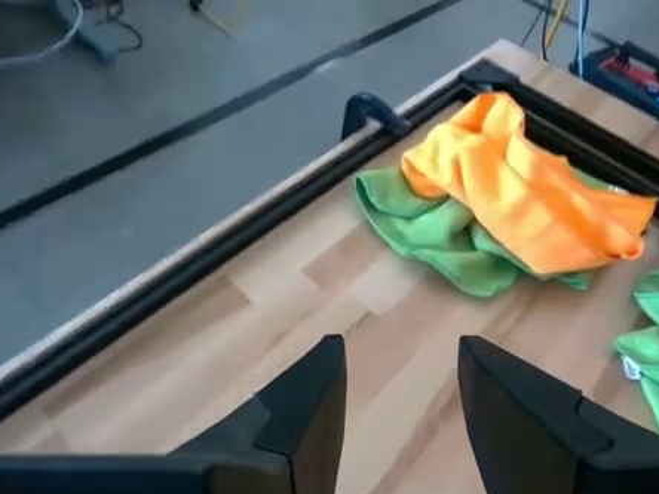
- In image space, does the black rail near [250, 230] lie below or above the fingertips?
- Above
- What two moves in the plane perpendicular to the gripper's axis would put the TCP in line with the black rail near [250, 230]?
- Left 4.6 inches, down 2.5 inches
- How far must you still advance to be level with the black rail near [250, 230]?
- 13.6 inches
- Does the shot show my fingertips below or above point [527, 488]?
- Above
